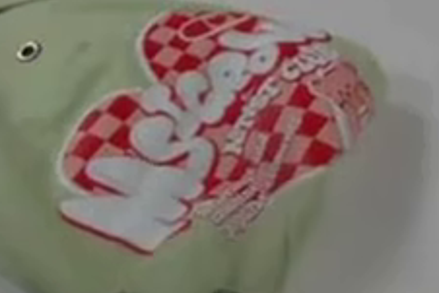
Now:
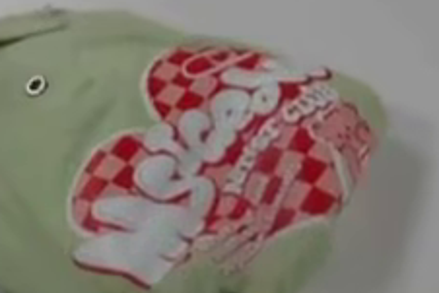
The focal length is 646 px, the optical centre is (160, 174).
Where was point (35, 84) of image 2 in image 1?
[28, 50]
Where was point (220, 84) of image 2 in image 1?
[217, 46]
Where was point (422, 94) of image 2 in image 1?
[416, 63]
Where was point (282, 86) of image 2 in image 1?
[281, 46]
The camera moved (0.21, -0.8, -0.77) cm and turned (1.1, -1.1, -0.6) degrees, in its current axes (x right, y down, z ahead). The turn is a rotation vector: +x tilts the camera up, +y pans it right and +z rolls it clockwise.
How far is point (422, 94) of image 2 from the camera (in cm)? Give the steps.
In image 1: (416, 63)
Lens distortion: small
Corrected for the turn = (416, 63) rotated by (-1.1, 1.1, 0.6) degrees = (431, 78)
Disparity in y = 78 - 94 = -16 px
Pixels from centre = 78 - 174 = -96 px
Depth = (focal length * move down - pixels from centre * move ahead) / disparity = (646 * (-0.8) - (-96) * (-0.77)) / (-16) = (-516.8 - 73.92) / (-16) = -590.72 / (-16) = 36.9 cm
